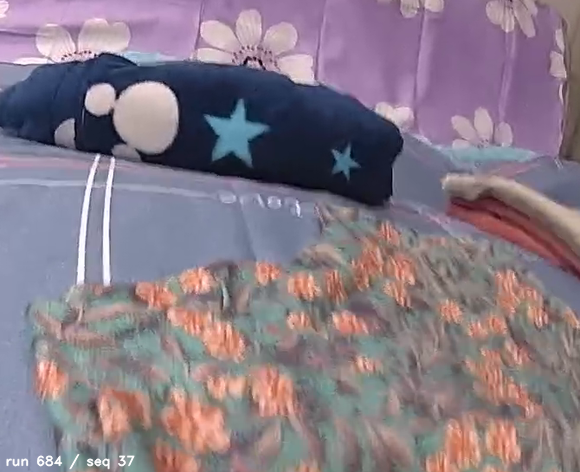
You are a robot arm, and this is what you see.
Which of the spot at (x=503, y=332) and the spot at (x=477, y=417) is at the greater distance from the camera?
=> the spot at (x=503, y=332)
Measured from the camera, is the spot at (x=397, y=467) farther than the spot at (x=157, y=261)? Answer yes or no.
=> no
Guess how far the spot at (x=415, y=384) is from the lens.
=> approximately 9.4 inches
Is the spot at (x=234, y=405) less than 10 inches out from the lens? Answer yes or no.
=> yes
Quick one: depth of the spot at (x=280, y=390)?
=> approximately 7.8 inches
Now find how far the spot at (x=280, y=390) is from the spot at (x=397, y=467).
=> approximately 2.1 inches
